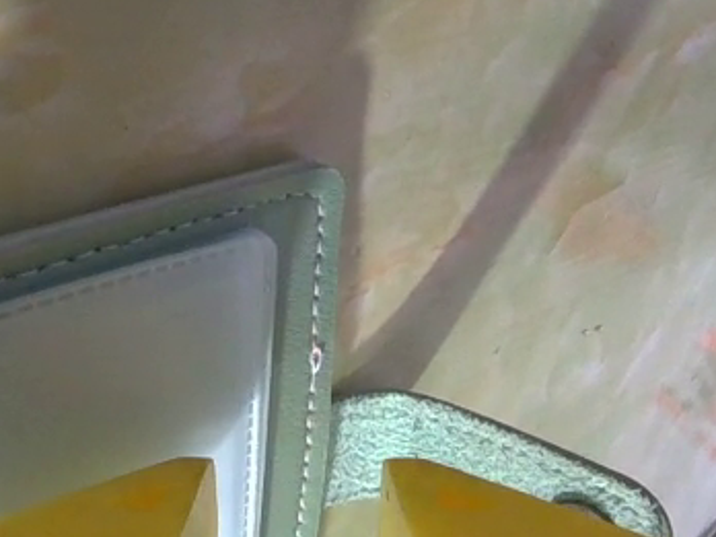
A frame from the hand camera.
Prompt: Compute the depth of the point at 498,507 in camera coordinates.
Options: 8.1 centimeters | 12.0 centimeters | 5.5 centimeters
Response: 8.1 centimeters

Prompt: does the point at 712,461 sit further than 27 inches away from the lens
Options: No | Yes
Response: No

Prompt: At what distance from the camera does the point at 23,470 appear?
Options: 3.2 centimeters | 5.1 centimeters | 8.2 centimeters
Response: 8.2 centimeters

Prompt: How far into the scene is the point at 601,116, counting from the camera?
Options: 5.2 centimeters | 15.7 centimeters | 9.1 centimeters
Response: 15.7 centimeters

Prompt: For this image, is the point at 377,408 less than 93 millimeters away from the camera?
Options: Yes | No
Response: No

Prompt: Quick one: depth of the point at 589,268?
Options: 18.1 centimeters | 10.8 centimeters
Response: 18.1 centimeters

